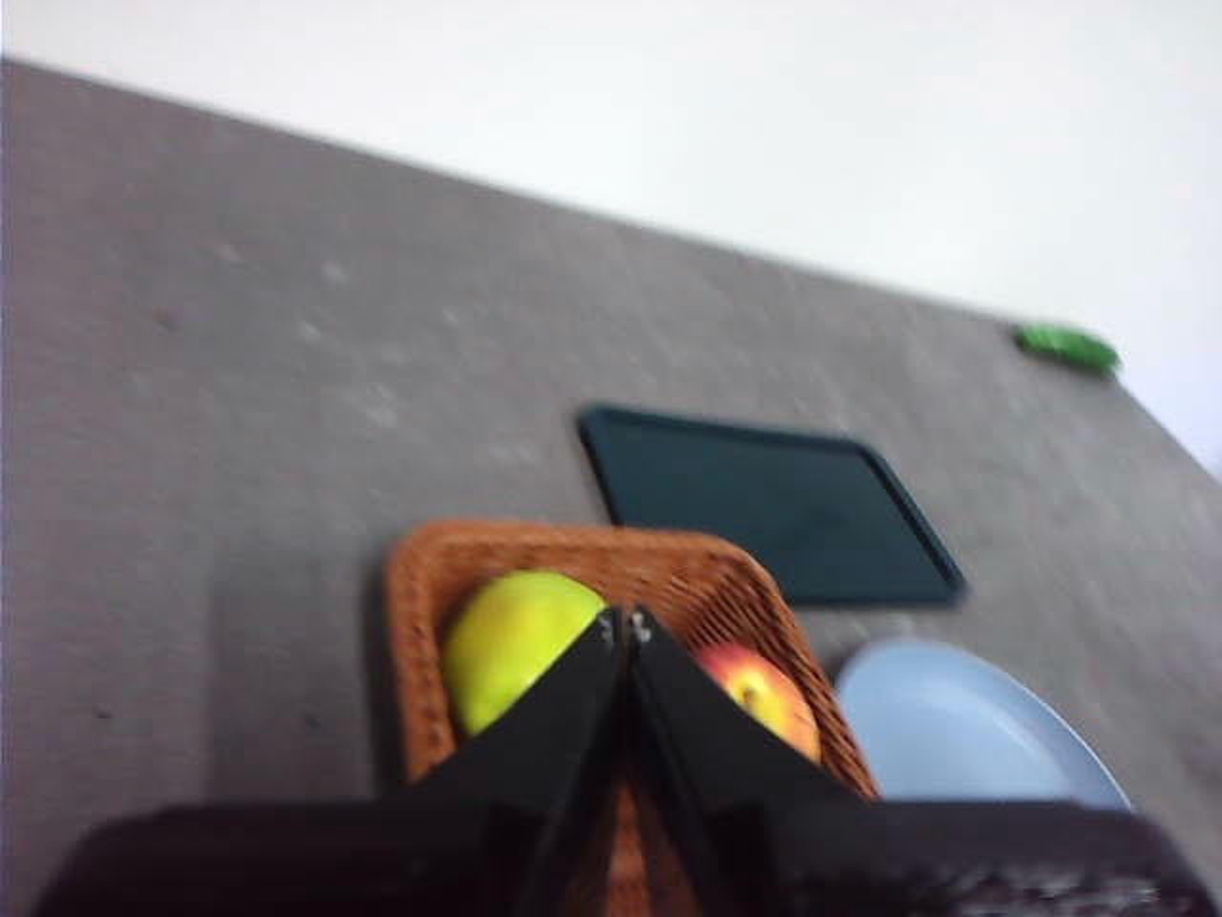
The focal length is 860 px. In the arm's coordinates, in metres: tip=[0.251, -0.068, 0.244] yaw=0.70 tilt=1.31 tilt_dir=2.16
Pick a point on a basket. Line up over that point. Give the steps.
Basket: at (716, 566)
Where the gripper would land: below the picture
Offset right in the picture ≈ 0.123 m
Offset up in the picture ≈ 0.230 m
Picture right, in the arm's axes = (cos(yaw), sin(yaw)) = (cos(0.70), sin(0.70)) = (0.765, 0.644)
Picture up, in the arm's axes = (-sin(yaw), cos(yaw)) = (-0.644, 0.765)
Move = offset right × picture right + offset up × picture up = 0.123 × (0.765, 0.644) + 0.230 × (-0.644, 0.765) = (-0.054, 0.255) m
Goal = tip + move = (0.251, -0.068) + (-0.054, 0.255) = (0.197, 0.187) m
Distance to move = √((-0.054)² + 0.255²) = 0.261 m
Lined up before moving (within 0.02 m)? 0.261 ≥ 0.02, so no
